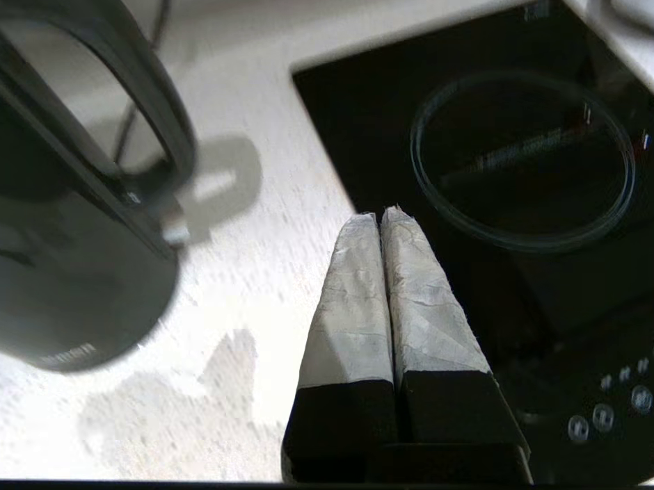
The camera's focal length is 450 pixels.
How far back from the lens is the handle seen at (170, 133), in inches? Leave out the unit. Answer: 9.4
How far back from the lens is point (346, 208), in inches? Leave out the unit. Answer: 14.9
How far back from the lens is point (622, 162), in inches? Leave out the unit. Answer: 15.0
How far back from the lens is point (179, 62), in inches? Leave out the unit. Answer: 18.0
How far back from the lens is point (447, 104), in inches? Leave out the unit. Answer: 16.5
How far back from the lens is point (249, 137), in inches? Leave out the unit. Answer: 16.5
